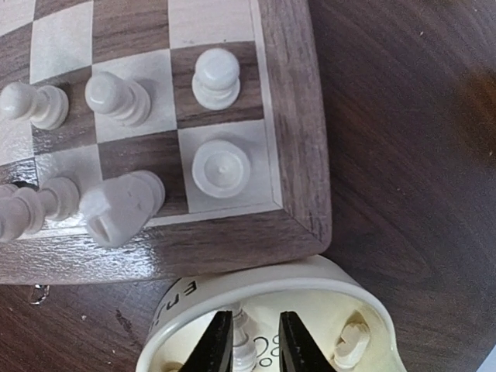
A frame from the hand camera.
- State the lateral offset of the white pawn seen at column 215, row 79 with respect to the gripper tips.
- Around 1.1 centimetres left.
- Shift the hand to face the board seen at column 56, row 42: how much over and up or down?
- 7.9 centimetres left and 10.9 centimetres up, roughly.
- For the gripper to line up with the white pawn seen at column 215, row 79, what vertical move in the gripper's own frame is needed?
- Estimate: 8.6 centimetres up.
- How far ahead, along the approach direction, is the board from the gripper fingers?
- Approx. 2.7 centimetres.
